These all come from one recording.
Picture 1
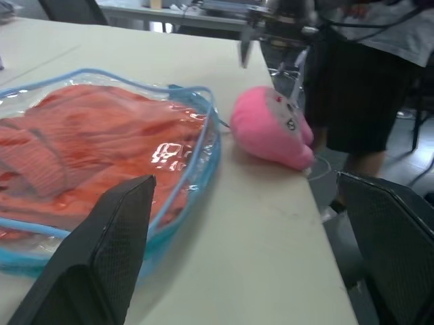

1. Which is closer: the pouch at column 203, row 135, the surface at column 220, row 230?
surface at column 220, row 230
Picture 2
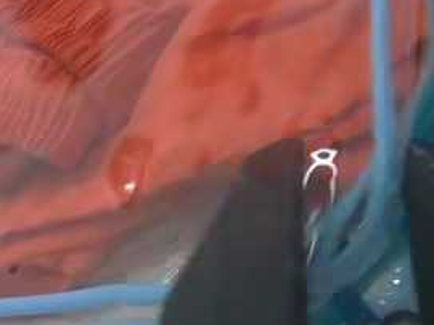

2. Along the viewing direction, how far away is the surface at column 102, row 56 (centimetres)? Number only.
14.8
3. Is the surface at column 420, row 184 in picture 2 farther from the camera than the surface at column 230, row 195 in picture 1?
no
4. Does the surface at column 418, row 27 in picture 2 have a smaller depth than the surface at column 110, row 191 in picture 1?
no
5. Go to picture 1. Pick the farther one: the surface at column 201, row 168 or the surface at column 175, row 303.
surface at column 201, row 168
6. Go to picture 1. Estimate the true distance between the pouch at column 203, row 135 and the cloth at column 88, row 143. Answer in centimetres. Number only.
10.1
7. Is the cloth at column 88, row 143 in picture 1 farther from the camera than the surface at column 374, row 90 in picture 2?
yes
